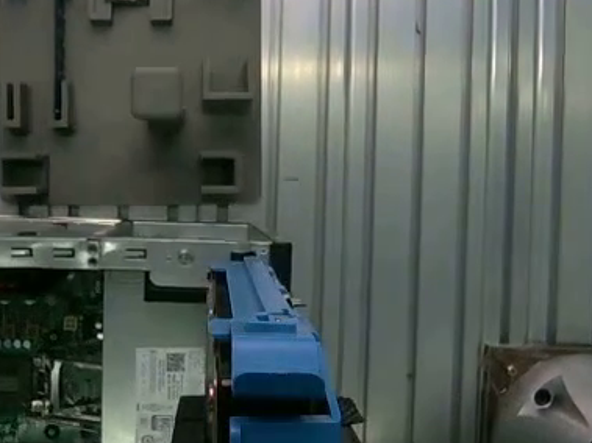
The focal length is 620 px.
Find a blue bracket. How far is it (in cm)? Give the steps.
Position in the image: (285, 412)
Edge pixels: (232, 409), (335, 400)
Apparent size = sqrt((335 - 232)^2 + (409 - 400)^2) = 103 px
Physical size ≈ 2.1 cm
Distance = focal length * physical size / apparent size = 620 * 2.1 / 103 = 12.6 cm
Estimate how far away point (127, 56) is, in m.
0.490
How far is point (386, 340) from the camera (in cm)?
51.0
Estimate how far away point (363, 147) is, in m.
0.507
